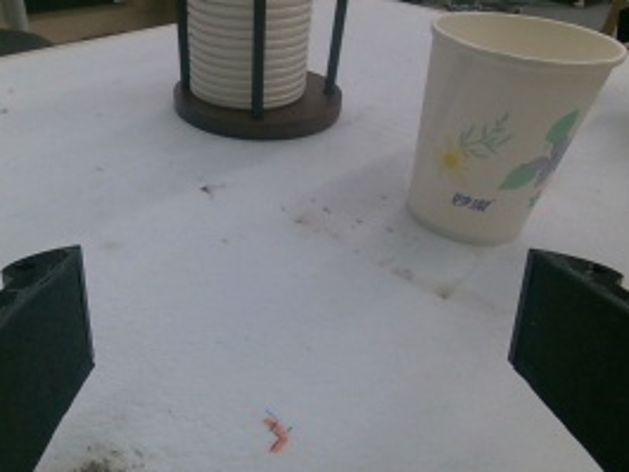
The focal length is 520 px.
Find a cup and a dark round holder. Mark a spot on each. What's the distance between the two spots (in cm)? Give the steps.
Cup: pixel (521, 67), depth ≈ 17.4 cm
Dark round holder: pixel (300, 119), depth ≈ 29.9 cm
Gap across the image ≈ 6.6 cm
Depth gap = 29.9 - 17.4 = 12.5 cm
Distance = sqrt(gap across the image^2 + depth gap^2) = sqrt(6.6^2 + 12.5^2) = 14.1 cm
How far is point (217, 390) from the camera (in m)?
0.157
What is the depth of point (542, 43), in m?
0.223
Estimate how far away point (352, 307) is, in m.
0.190
